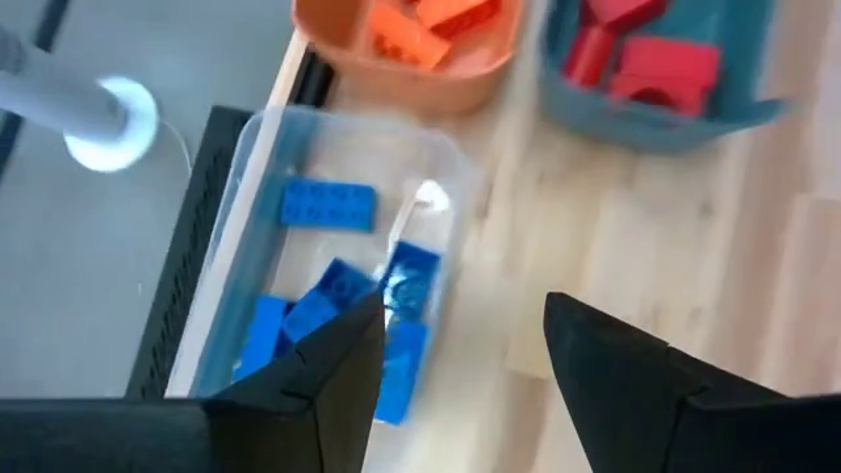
For alignment with the blue block at (325,204), would you move the gripper left or right?
A. left B. right
A
Lateral offset, tool tip to the orange block at (408,44)?
A. 0.023 m left B. 0.023 m right
A
What's the approach distance from the fingertips to the blue block at (325,204)?
A. 0.094 m B. 0.022 m C. 0.197 m D. 0.045 m
C
if the hand moves 0.4 m straight ahead, does it still fall short of the orange block at (408,44)
A. No B. Yes
A
